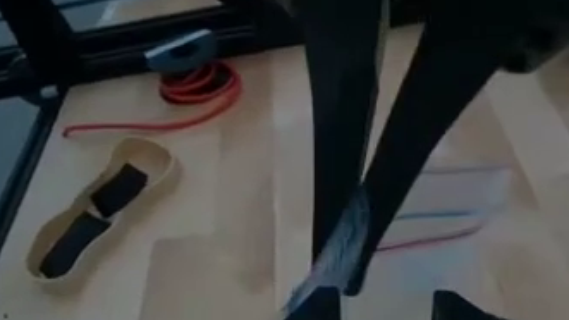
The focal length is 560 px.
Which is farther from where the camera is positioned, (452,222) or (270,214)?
(270,214)

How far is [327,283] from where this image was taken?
128mm

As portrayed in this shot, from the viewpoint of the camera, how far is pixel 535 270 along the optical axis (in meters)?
0.309

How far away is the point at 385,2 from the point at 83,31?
0.548m

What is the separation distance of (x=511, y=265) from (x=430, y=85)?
0.235 m

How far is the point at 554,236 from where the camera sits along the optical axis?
32.5 cm

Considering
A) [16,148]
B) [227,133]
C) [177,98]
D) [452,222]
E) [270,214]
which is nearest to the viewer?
[452,222]

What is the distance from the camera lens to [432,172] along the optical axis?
1.271 feet

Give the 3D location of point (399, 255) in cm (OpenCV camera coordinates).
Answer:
(7.2, 5.9, 33.8)

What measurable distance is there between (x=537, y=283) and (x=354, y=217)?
225mm

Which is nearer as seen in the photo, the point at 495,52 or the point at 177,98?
the point at 495,52

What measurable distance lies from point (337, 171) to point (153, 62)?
0.416m

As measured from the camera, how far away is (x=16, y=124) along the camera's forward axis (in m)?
0.585

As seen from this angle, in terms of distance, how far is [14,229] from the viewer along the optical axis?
17.00 inches

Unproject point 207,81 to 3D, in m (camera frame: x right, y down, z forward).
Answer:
(-0.068, -0.068, 0.515)

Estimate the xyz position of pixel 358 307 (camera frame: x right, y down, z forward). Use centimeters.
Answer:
(4.3, 8.5, 31.6)

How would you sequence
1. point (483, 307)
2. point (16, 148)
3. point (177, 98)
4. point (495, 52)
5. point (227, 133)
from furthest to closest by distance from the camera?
1. point (16, 148)
2. point (177, 98)
3. point (227, 133)
4. point (483, 307)
5. point (495, 52)

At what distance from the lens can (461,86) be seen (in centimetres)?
11.7

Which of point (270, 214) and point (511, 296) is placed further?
point (270, 214)

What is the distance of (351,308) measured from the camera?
31.5 cm

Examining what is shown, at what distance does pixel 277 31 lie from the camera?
0.551 metres

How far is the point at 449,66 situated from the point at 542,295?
23.1 centimetres

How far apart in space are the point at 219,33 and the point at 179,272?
10.78 inches
